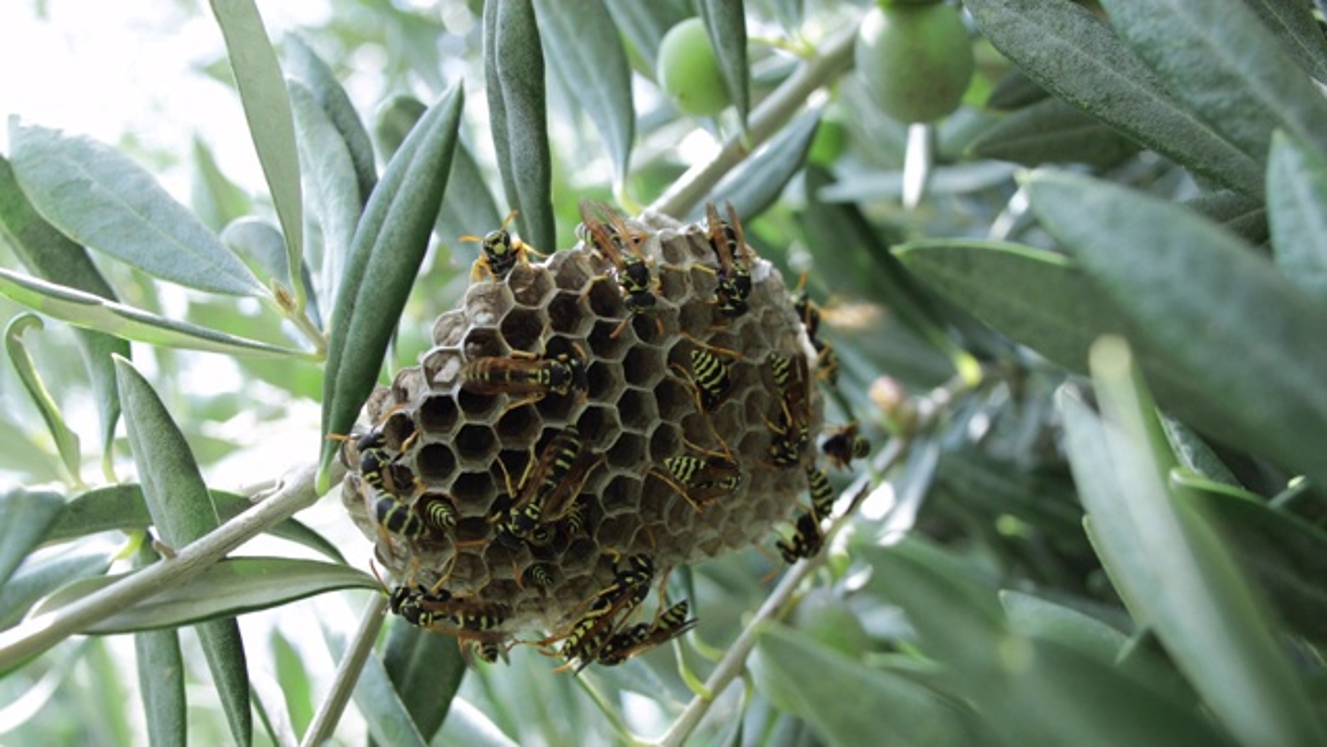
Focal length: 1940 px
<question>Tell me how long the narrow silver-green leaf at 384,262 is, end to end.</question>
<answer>5.6cm.</answer>
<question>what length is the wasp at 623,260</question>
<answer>2.2cm.</answer>
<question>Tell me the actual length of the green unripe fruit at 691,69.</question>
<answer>1.6cm.</answer>
